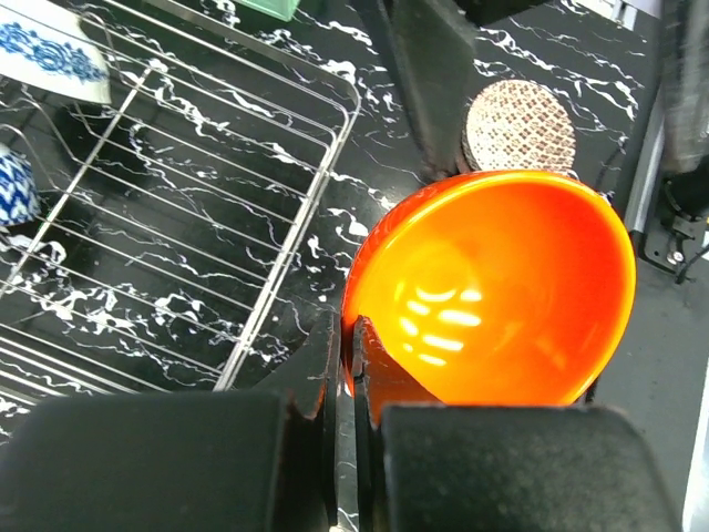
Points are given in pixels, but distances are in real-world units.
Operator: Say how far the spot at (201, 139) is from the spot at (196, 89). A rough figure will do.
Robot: The actual distance between the spot at (201, 139) and the spot at (196, 89) is close to 58 mm.
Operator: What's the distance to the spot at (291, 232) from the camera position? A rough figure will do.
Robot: The spot at (291, 232) is at a depth of 431 mm.
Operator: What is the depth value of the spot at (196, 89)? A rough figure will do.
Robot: From where the picture was taken, the spot at (196, 89) is about 450 mm away.
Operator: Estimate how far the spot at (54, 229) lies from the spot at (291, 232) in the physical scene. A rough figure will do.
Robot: Measured point to point, the spot at (291, 232) and the spot at (54, 229) are 218 mm apart.
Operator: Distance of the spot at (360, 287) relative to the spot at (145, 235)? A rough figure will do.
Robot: The segment joining the spot at (145, 235) and the spot at (360, 287) has a length of 343 mm.
